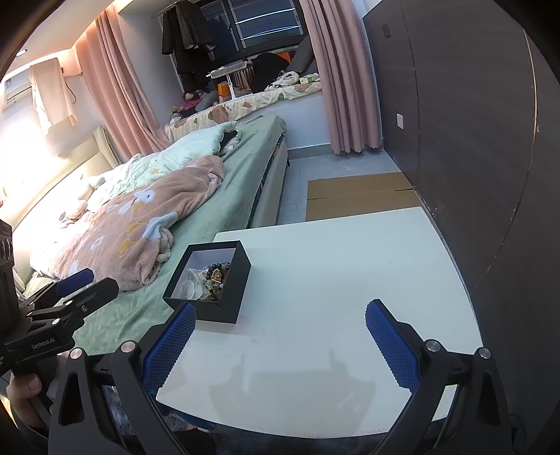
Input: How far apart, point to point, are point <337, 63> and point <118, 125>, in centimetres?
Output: 213.3 centimetres
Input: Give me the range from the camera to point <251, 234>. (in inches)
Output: I'd estimate 17.3 inches.
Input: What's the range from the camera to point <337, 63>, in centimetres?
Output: Roughly 109.8 centimetres from the viewpoint.
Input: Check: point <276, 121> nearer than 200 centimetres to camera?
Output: Yes
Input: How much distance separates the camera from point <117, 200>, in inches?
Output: Around 33.2 inches.
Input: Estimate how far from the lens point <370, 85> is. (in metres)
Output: Somewhere near 1.180 metres.
